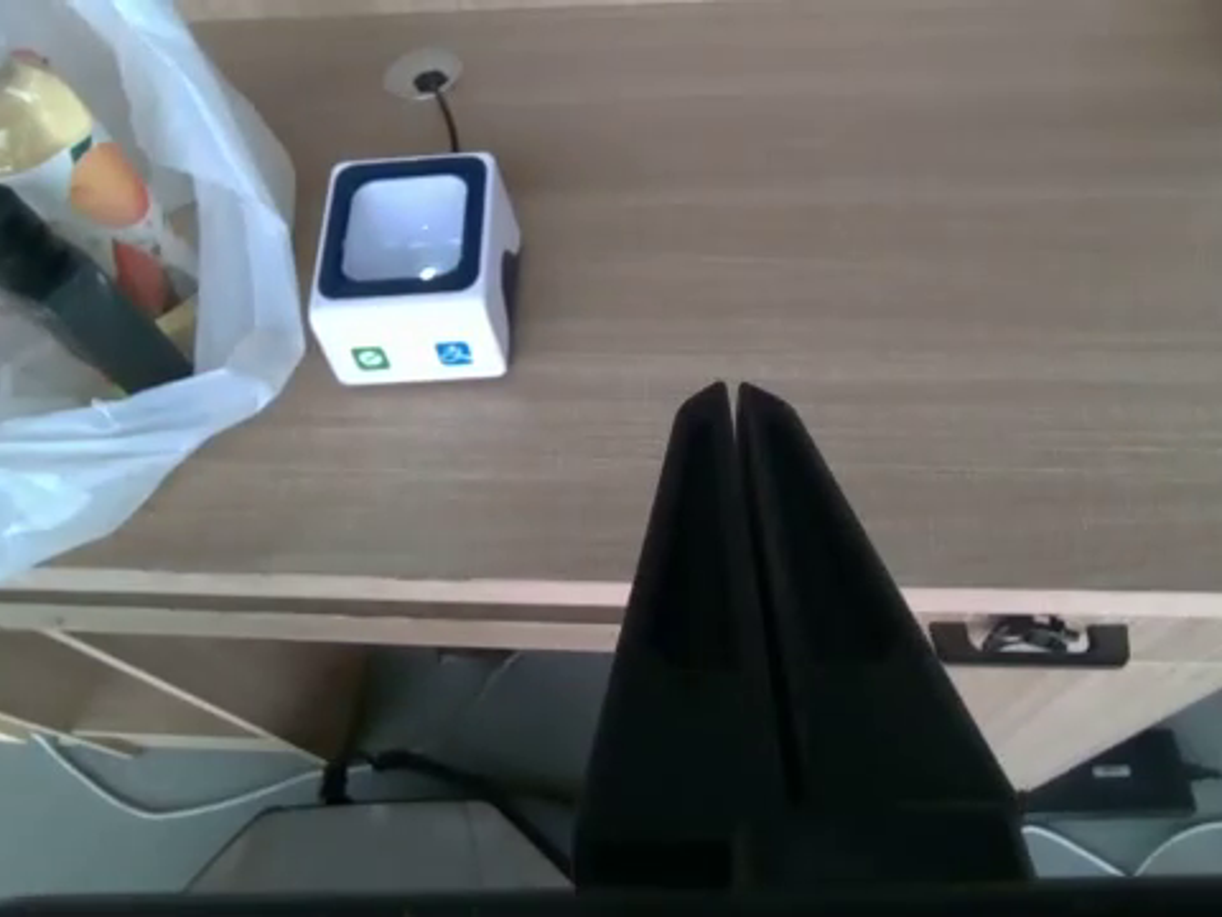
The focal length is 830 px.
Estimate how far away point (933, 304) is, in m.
0.48
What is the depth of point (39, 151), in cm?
39.0
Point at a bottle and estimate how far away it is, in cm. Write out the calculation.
Position in the image: (26, 258)
Opposite edges: (35, 313), (85, 255)
Apparent span = sqrt((85 - 35)^2 + (313 - 255)^2) = 77 px
Actual span: about 3.5 cm
Distance = focal length * actual span / apparent span = 830 * 3.5 / 77 = 37.7 cm
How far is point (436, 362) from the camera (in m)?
0.45
